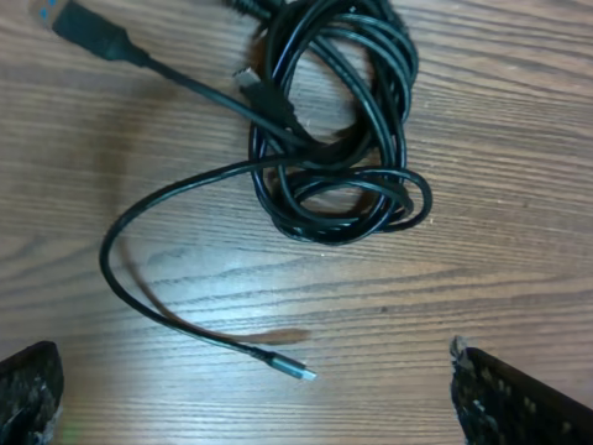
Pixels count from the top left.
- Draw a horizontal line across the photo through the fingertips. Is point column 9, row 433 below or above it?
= Below
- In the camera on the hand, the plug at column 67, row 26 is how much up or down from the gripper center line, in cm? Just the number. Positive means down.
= -7.3
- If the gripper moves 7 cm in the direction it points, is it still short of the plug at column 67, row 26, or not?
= Yes
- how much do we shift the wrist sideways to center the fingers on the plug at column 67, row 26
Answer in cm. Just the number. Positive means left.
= 8.9
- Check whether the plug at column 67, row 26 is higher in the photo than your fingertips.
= Yes
